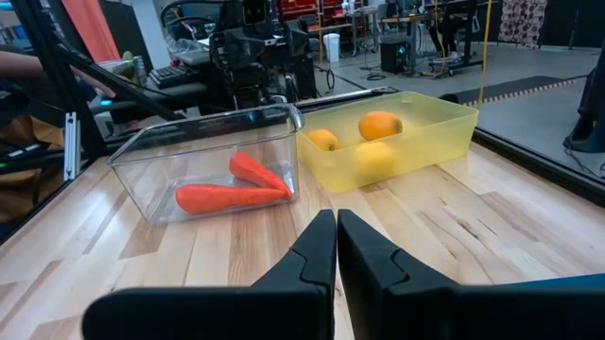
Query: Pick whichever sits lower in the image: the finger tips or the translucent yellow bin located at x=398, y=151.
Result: The finger tips are lower in the image.
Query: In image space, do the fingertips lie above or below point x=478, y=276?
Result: In the photo, the fingertips are above point x=478, y=276.
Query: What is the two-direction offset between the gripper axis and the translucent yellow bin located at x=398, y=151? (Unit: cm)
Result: Move the gripper 11.8 cm to the right and 7.0 cm down.
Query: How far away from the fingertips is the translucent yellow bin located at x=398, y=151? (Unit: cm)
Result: 34.8 cm away.
